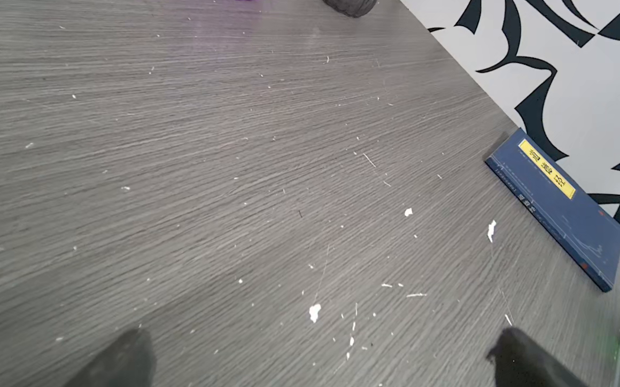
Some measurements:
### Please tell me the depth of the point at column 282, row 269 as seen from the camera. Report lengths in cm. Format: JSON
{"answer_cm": 23.6}

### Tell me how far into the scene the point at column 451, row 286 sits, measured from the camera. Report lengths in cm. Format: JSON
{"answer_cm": 30.1}

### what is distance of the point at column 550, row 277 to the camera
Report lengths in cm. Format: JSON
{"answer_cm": 37.8}

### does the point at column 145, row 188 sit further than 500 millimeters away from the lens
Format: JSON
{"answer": false}

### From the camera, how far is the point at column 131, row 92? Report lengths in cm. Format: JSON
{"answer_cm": 25.0}

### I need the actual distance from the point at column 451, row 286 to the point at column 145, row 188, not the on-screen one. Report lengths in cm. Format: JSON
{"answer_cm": 24.2}

